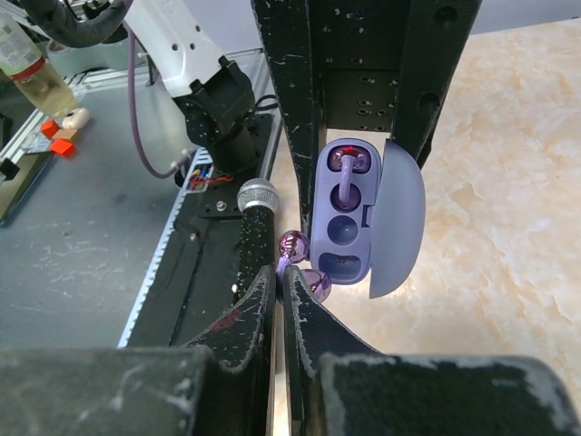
* **farther from camera (the spot at (119, 165) vs the spot at (320, 285)):** The spot at (119, 165)
* **the spot at (85, 80) range from camera:** 88.0 cm
* **direct distance the spot at (575, 99)–the spot at (512, 80):** 8.1 cm
* **the spot at (512, 80) camera range:** 52.6 cm
* **lens-to-spot at (575, 99) distance:** 47.8 cm
* **camera range to the spot at (14, 124):** 264.9 cm
